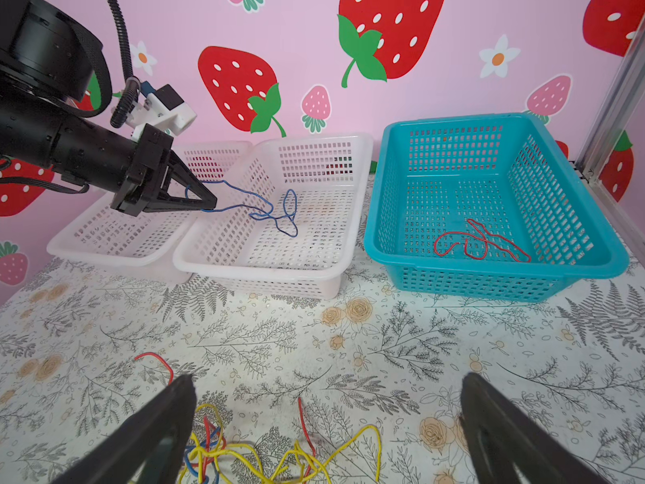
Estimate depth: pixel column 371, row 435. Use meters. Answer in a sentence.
From the look of it, pixel column 371, row 435 is 0.295 m from the camera.
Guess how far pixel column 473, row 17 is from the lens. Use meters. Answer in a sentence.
The range from the camera to pixel column 473, row 17 is 0.435 m.
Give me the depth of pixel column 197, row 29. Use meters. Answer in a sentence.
The picture puts pixel column 197, row 29 at a depth of 0.539 m.
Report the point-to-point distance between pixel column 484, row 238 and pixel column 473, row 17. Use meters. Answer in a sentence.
Pixel column 484, row 238 and pixel column 473, row 17 are 0.345 m apart.
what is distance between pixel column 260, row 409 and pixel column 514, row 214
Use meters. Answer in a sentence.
The Euclidean distance from pixel column 260, row 409 to pixel column 514, row 214 measures 0.478 m.
